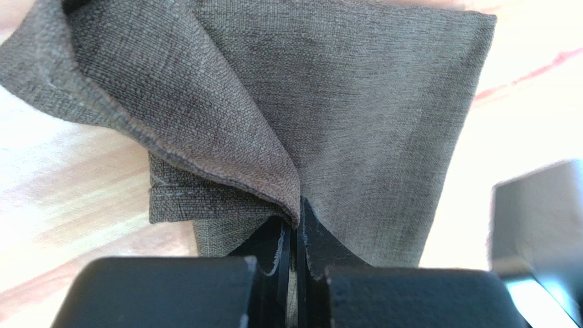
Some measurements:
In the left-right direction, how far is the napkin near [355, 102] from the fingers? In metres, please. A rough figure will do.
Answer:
Estimate: 0.03 metres to the right.
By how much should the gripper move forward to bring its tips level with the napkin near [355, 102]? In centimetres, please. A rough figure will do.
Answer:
4 centimetres or so.
